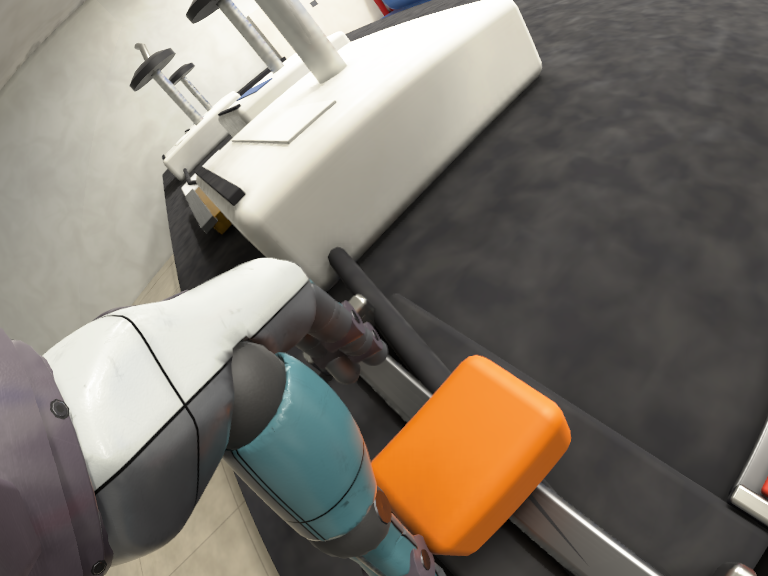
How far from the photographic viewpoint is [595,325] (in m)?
0.264

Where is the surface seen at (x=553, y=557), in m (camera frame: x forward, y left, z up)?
(0.155, -0.088, -0.141)

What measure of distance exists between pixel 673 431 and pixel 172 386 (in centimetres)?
26.5

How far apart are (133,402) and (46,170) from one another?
5.148 metres

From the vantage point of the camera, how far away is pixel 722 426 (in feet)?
0.546

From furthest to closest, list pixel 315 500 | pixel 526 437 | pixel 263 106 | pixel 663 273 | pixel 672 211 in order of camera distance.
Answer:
pixel 263 106 → pixel 672 211 → pixel 663 273 → pixel 526 437 → pixel 315 500

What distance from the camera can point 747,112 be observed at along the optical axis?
0.885 feet

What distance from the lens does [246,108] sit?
3.907ft

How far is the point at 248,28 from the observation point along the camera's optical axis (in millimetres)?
1254

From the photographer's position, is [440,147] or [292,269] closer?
[292,269]

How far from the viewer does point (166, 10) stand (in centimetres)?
323.7

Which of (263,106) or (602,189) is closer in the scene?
(602,189)

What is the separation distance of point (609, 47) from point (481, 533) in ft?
2.335

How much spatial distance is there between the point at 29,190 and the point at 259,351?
17.143ft

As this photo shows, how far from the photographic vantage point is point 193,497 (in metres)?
0.069

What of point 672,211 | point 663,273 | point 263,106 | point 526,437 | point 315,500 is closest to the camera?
point 315,500

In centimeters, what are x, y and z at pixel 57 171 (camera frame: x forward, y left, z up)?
(324.1, 380.1, 135.6)

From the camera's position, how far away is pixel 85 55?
2927mm

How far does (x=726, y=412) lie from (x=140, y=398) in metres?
0.291

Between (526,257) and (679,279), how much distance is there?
0.143 metres

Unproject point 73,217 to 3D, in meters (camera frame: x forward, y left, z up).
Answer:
(3.538, 3.706, 0.842)

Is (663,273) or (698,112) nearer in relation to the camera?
(663,273)

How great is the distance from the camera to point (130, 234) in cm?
403.2
